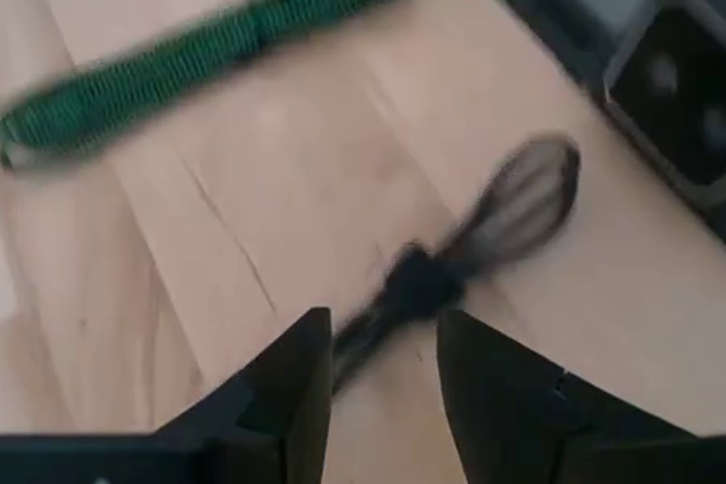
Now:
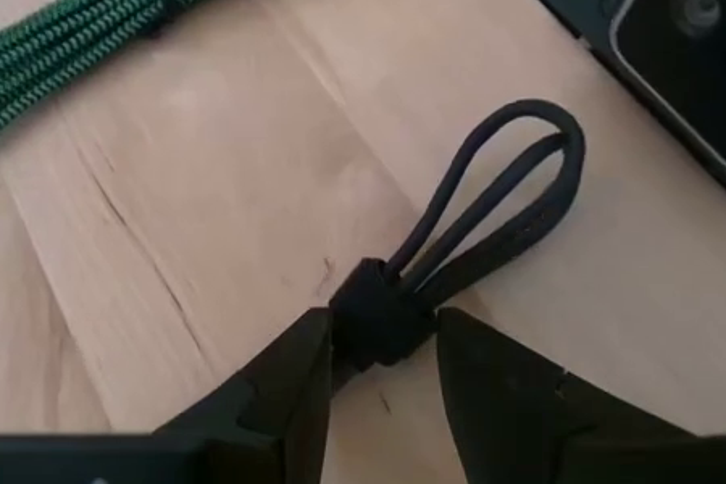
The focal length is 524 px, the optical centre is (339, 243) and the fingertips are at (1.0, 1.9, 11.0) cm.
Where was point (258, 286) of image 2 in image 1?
[321, 263]
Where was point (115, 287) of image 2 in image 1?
[204, 258]
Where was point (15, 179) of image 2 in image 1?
[123, 170]
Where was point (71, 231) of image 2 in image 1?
[170, 212]
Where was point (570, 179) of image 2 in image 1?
[569, 191]
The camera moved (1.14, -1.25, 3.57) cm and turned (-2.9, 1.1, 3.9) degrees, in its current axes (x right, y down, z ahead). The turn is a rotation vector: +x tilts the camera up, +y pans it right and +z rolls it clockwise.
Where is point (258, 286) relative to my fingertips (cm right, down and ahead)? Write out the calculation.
Match in image 1: (321, 263)
Lens distortion: small
Without the rotation = (321, 263) rotated by (2.9, -1.1, -3.9) degrees = (311, 238)
Shift in x = 311 − 258 = 53 px
Pixels from centre = 311 − 339 = -28 px
Depth = (focal length × move right − pixels from centre × move ahead) ÷ shift = (524 × 1.14 − (-28) × 3.57) ÷ 53 = (597.36 − (-99.96)) ÷ 53 = 697.32 ÷ 53 = 13.2 cm
Right of the camera = (x − centre x) × depth ÷ focal length = (258 − 339) × 13.2 ÷ 524 = -2.0 cm
Down from the camera = (y − centre y) × depth ÷ focal length = (286 − 243) × 13.2 ÷ 524 = 1.1 cm
Offset = (right, down, depth) − fingertips = (-2.0, 1.1, 13.2) − (1.0, 1.9, 11.0) = (-3.0, -0.8, 2.2) cm
Is that point where the fingertips would close? no
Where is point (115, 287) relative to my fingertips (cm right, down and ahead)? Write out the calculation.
Match in image 1: (204, 258)
Lens distortion: small
Without the rotation = (204, 258) rotated by (2.9, -1.1, -3.9) degrees = (194, 241)
Shift in x = 194 − 115 = 79 px
Pixels from centre = 194 − 339 = -145 px
Depth = (focal length × move right − pixels from centre × move ahead) ÷ shift = (524 × 1.14 − (-145) × 3.57) ÷ 79 = (597.36 − (-517.65)) ÷ 79 = 1115.01 ÷ 79 = 14.1 cm
Right of the camera = (x − centre x) × depth ÷ focal length = (115 − 339) × 14.1 ÷ 524 = -6.0 cm
Down from the camera = (y − centre y) × depth ÷ focal length = (287 − 243) × 14.1 ÷ 524 = 1.2 cm
Offset = (right, down, depth) − fingertips = (-6.0, 1.2, 14.1) − (1.0, 1.9, 11.0) = (-7.0, -0.7, 3.1) cm
Is that point where the fingertips would close? no
